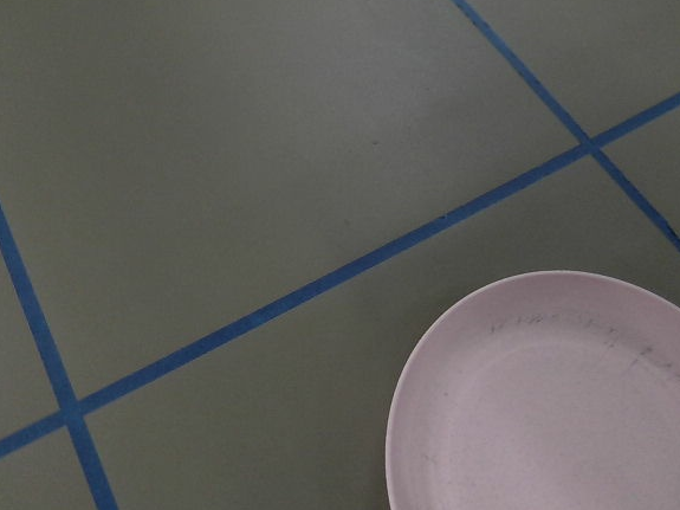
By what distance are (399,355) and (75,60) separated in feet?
1.096

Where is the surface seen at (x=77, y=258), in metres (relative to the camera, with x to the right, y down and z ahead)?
(-0.173, 0.002, 0.360)

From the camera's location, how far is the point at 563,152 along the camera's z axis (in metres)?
0.415

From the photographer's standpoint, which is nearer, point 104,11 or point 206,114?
point 206,114

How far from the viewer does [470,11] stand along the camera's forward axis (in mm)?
471

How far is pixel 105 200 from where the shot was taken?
378 mm

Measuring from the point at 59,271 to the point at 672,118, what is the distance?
465 mm

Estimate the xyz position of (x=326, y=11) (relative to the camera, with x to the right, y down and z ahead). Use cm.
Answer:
(-1.1, -20.4, 46.3)

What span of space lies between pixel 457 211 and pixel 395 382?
130 millimetres

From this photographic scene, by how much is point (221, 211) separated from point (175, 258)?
0.045 metres

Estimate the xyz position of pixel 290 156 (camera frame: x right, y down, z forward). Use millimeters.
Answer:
(-36, -72, 402)

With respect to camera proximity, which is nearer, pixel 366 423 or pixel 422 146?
pixel 366 423

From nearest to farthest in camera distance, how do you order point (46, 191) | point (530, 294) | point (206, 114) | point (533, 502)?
point (533, 502)
point (530, 294)
point (46, 191)
point (206, 114)

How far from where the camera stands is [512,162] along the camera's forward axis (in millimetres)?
409

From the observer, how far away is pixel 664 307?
0.334m

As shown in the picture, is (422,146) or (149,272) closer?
(149,272)

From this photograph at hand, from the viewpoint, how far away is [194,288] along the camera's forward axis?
0.356 meters

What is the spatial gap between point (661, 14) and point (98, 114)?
47.7 cm

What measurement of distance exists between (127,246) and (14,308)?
0.077 m

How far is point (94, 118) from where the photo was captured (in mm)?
406

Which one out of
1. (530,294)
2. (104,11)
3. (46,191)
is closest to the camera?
(530,294)

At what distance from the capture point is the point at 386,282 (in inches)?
14.39

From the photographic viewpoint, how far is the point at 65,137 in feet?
1.304
